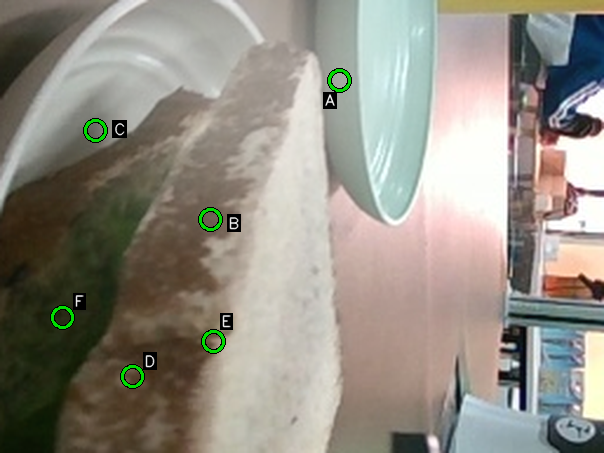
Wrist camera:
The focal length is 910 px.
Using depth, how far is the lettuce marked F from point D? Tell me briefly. Estimated: 5.6 centimetres.
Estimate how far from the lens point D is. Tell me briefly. Looks like 12.1 centimetres.
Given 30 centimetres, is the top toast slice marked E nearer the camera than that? Yes.
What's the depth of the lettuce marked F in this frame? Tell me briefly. 17.2 centimetres, roughly.
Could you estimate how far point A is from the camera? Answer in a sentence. Point A sits about 39.0 centimetres away.
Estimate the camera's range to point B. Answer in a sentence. I'd estimate 14.4 centimetres.
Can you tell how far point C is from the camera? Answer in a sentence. I'd estimate 22.0 centimetres.
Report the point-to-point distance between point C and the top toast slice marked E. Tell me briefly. About 11.0 centimetres.
